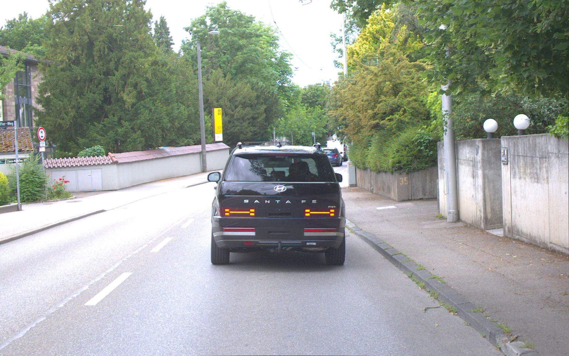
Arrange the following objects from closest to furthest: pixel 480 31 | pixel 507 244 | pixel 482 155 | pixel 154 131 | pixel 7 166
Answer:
pixel 480 31, pixel 507 244, pixel 482 155, pixel 7 166, pixel 154 131

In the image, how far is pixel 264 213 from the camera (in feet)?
43.0

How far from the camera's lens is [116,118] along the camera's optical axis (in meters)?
60.7

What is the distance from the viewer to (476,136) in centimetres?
2141

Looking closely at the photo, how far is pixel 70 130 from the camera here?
206 feet

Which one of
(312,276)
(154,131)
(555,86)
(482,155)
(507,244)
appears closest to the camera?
(555,86)

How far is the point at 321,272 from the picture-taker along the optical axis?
14568 millimetres

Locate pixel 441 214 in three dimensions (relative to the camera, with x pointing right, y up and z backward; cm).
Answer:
(391, -99, -2503)

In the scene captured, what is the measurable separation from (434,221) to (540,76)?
15.0 meters

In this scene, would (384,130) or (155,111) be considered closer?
(384,130)

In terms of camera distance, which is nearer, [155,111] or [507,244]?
[507,244]

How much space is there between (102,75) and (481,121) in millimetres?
42782

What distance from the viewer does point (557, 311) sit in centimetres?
968

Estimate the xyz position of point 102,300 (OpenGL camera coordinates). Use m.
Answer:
(-2.01, -1.41, -11.38)

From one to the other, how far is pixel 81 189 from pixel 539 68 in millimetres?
44074

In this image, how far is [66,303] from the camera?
37.1 ft

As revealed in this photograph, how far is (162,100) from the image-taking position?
201 feet

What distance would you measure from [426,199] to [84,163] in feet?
117

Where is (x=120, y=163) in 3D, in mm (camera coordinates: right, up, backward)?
(-8179, 544, -51349)

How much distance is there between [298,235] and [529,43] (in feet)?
18.2

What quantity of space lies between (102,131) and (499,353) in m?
51.8

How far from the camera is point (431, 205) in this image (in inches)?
1124

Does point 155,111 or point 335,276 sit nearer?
point 335,276
